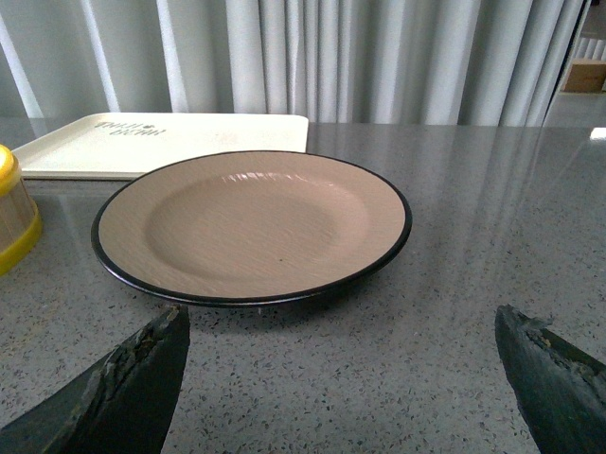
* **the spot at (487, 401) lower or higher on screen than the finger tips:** Lower.
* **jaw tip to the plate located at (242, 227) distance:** 222 millimetres.
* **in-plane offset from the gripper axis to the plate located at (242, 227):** Left 59 millimetres; down 84 millimetres.
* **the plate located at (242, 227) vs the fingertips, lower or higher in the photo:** Higher.
